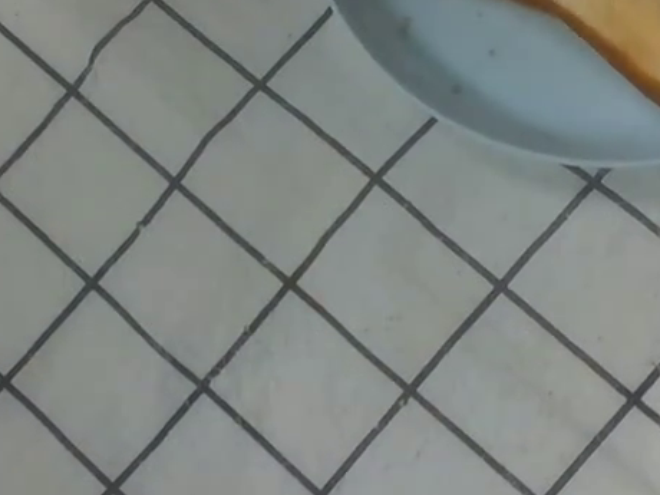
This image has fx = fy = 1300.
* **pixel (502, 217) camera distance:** 37.7 cm
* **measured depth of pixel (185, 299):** 39.2 cm
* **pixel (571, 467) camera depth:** 35.7 cm
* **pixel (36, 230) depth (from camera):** 40.9 cm
